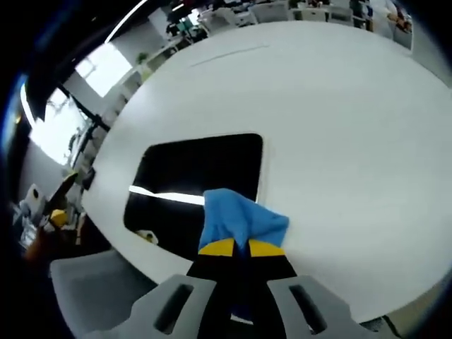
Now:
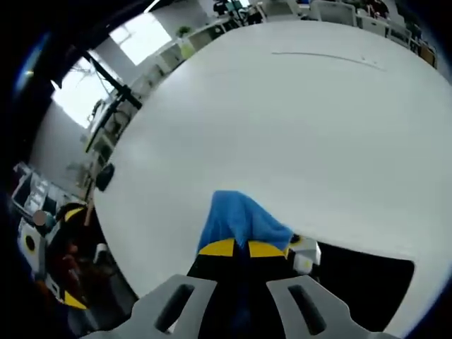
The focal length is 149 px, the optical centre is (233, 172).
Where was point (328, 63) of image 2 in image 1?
[219, 60]
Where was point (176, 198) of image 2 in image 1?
[128, 158]
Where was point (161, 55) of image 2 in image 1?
[124, 84]
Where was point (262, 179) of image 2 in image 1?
[161, 131]
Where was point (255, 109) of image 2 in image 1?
[166, 104]
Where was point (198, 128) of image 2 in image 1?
[141, 124]
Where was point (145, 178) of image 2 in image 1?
[114, 160]
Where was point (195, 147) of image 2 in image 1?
[138, 133]
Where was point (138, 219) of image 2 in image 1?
[110, 183]
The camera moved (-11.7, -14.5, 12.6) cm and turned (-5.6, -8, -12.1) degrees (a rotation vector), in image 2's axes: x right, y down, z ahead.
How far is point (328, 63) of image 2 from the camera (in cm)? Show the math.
In image 1: (219, 60)
Lens distortion: too large to triangulate
Depth ≈ 19.8 cm
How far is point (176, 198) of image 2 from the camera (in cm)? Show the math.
In image 1: (128, 158)
Lens distortion: too large to triangulate
Depth ≈ 18.9 cm
